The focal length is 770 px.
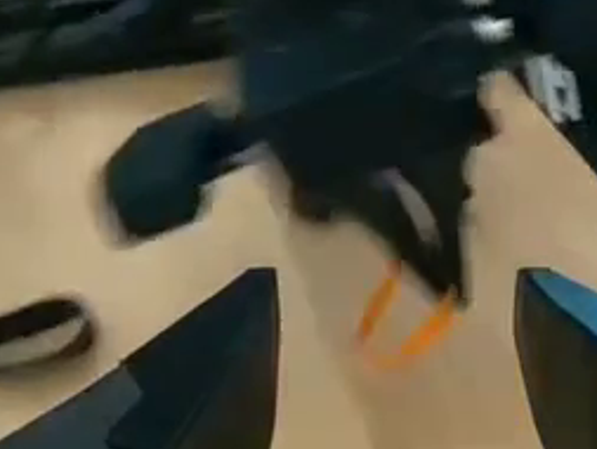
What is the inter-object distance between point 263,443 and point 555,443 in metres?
0.04

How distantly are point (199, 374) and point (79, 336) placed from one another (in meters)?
0.27

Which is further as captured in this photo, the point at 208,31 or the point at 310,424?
the point at 208,31

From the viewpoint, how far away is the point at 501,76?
19.29 inches

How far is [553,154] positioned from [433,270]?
203 mm

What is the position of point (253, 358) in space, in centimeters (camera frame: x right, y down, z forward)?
(-0.5, 1.4, 8.4)

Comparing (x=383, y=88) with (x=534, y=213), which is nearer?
(x=383, y=88)

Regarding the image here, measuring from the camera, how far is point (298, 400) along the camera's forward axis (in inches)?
12.69

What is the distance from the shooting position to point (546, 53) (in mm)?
221

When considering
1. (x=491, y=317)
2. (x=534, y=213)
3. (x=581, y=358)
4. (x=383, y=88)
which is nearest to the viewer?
(x=581, y=358)

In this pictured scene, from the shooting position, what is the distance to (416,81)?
0.18 metres

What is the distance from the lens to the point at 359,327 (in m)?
0.35

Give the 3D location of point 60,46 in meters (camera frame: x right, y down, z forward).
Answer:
(-0.140, -0.105, 0.452)

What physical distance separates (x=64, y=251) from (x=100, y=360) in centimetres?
6.5

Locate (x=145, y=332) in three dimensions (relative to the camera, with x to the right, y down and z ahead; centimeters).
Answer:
(-6.7, 4.7, 34.2)

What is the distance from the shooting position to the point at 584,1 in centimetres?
21.2

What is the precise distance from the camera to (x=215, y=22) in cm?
47.5

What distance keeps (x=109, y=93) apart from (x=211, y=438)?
1.349 ft

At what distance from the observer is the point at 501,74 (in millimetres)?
492

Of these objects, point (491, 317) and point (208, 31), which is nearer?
point (491, 317)

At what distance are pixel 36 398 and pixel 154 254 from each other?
0.09 m

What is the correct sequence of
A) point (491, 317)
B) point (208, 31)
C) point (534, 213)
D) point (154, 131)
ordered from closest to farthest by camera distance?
1. point (154, 131)
2. point (491, 317)
3. point (534, 213)
4. point (208, 31)

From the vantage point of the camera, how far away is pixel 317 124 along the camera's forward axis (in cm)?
18.9
